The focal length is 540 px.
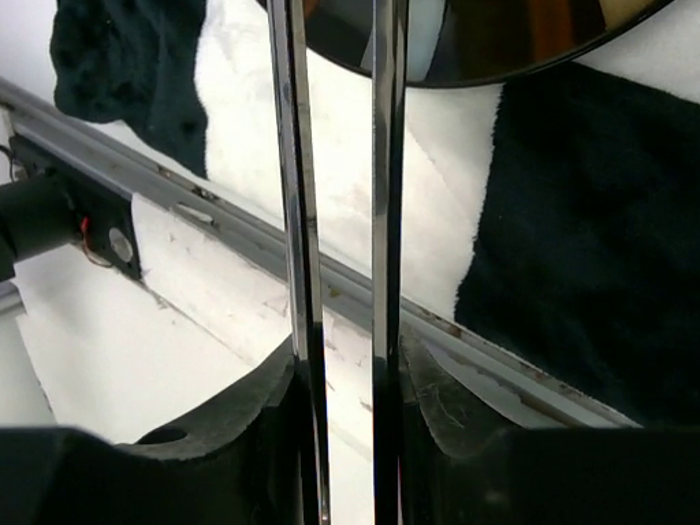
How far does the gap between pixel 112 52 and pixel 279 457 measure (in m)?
0.299

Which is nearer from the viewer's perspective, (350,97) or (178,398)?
(350,97)

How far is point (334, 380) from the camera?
0.321 metres

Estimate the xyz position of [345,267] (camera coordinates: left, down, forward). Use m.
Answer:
(0.002, 0.002, 0.270)

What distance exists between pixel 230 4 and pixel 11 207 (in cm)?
28.6

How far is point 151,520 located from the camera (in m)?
0.049

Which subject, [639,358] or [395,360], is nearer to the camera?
[395,360]

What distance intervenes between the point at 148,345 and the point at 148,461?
0.518 m

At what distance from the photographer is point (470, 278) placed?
21.0 centimetres

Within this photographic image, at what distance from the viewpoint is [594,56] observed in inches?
5.90

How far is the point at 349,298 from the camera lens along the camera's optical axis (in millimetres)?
288

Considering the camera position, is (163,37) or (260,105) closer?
(260,105)

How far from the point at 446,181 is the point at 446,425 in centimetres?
13.5

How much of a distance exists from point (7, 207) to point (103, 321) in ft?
0.629

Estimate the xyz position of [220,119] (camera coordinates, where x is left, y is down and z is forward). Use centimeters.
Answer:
(6.5, -7.2, 27.4)

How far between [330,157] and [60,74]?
205 mm

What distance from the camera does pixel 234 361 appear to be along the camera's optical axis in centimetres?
41.5

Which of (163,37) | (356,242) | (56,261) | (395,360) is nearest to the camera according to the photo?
(395,360)

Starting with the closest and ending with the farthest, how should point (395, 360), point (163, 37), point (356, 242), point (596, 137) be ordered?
1. point (395, 360)
2. point (596, 137)
3. point (356, 242)
4. point (163, 37)

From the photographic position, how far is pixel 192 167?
306mm

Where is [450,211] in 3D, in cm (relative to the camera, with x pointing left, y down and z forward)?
(-3.8, -1.9, 20.3)

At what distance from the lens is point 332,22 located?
186mm

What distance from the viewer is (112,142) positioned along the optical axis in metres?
0.394
